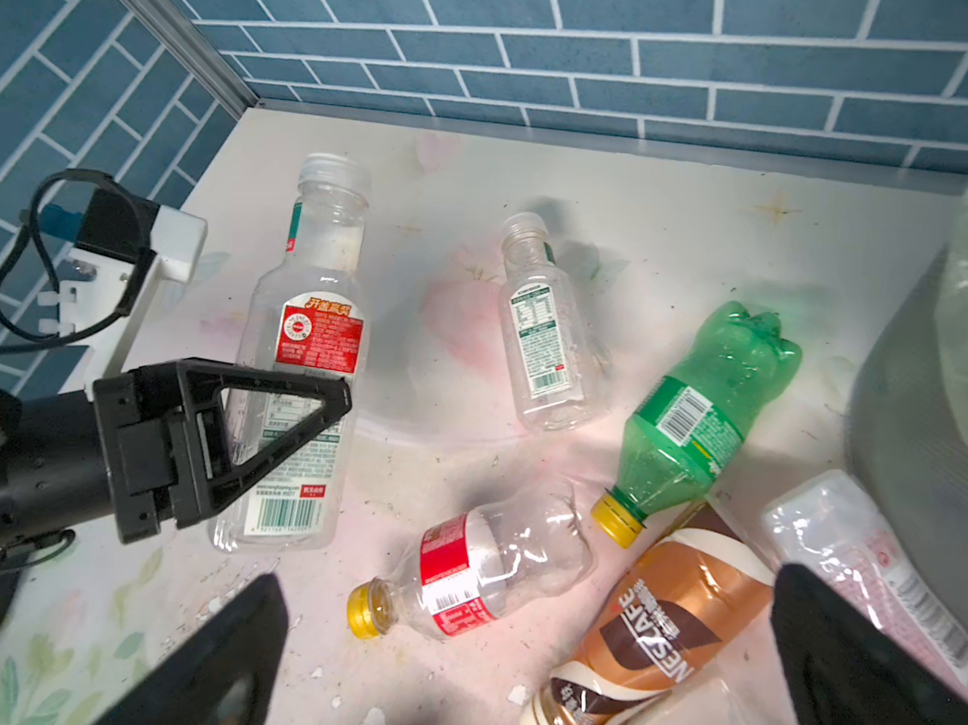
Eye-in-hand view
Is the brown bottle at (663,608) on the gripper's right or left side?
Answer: right
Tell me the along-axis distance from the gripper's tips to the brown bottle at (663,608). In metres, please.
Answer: around 0.103 metres
